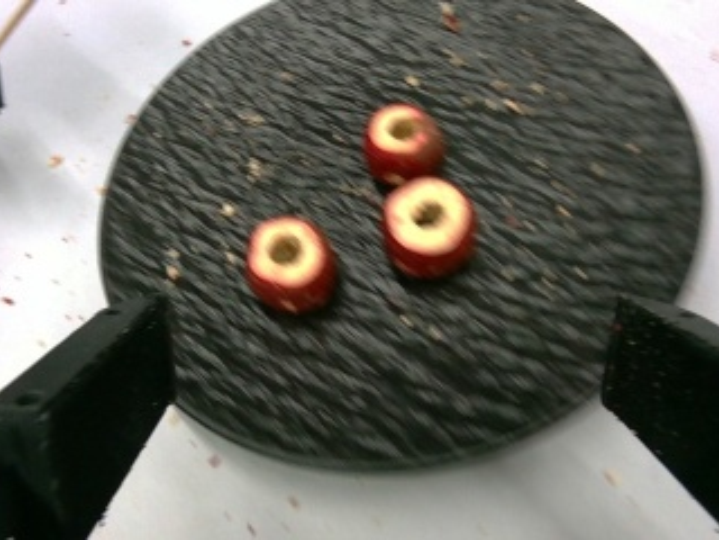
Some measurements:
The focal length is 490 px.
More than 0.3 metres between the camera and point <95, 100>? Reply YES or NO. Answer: NO
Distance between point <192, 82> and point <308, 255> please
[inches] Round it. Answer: Approximately 4 inches.
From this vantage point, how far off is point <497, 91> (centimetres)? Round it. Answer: Maybe 19 centimetres.
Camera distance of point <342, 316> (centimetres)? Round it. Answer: Its depth is about 16 centimetres.
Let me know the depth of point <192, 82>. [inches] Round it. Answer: 8 inches.
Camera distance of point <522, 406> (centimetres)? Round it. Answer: 13 centimetres or so.
